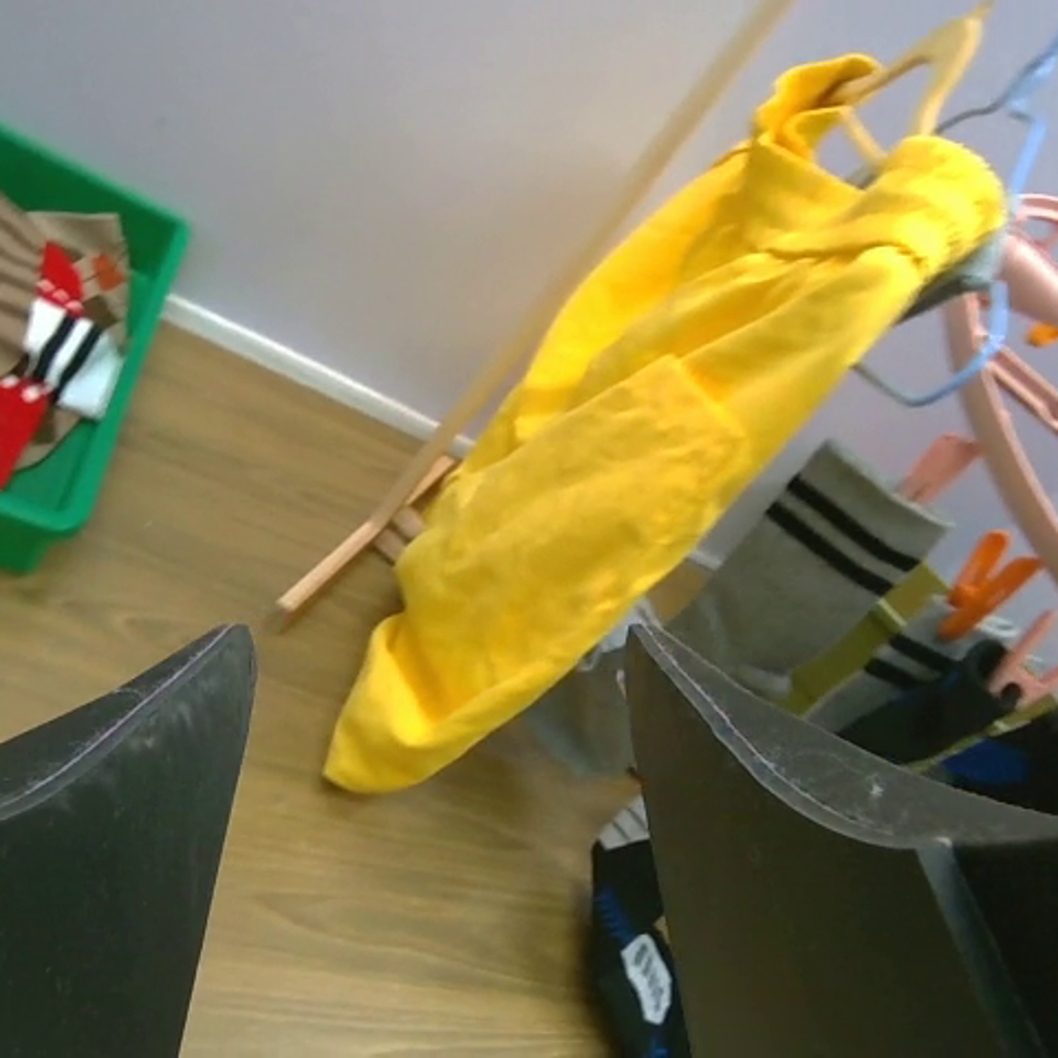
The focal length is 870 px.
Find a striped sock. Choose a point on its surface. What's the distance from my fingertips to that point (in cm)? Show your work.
Where the fingertips would meet: at (438, 648), depth ≈ 14.9 cm
Striped sock: at (838, 538), depth ≈ 41.2 cm
Ahead = object depth − fingertip depth = 41.2 − 14.9 = 26.3 cm
Right of the fingertips ≈ 18.0 cm
Down from the fingertips ≈ -1.9 cm
Straight-line distance = √(ahead² + right² + down²) = √(26.3² + 18.0² + (-1.9)²) = 31.9 cm
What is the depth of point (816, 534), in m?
0.417
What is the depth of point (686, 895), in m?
0.112
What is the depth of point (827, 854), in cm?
6.6
